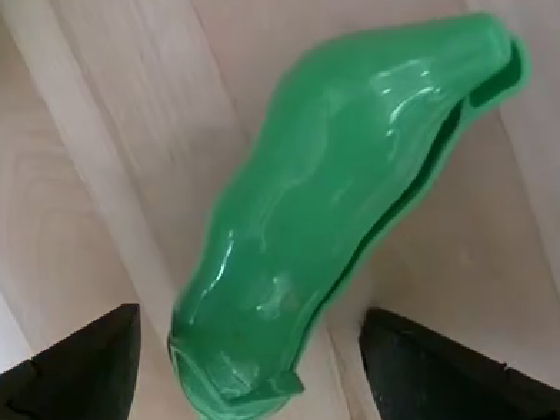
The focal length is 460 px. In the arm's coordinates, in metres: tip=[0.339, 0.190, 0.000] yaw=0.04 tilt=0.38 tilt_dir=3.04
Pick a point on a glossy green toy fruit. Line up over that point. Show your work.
Glossy green toy fruit: pixel (382, 96)
Spot straight below the gripper: (255, 325)
Gap right in the picture ≈ 0.025 m
Gap up in the picture ≈ 0.051 m
Picture right, in the arm's axes = (cos(yaw), sin(yaw)) = (cos(0.04), sin(0.04)) = (0.999, 0.040)
Picture up, in the arm's axes = (-sin(yaw), cos(yaw)) = (-0.040, 0.999)
Move = gap right × picture right + gap up × picture up = 0.025 × (0.999, 0.040) + 0.051 × (-0.040, 0.999) = (0.023, 0.052) m
New position = tip + move = (0.339, 0.190) + (0.023, 0.052) = (0.362, 0.242) m
Distance to move = √(0.023² + 0.052²) = 0.057 m
Lined up already (within 0.02 m)? 0.057 ≥ 0.02, so no
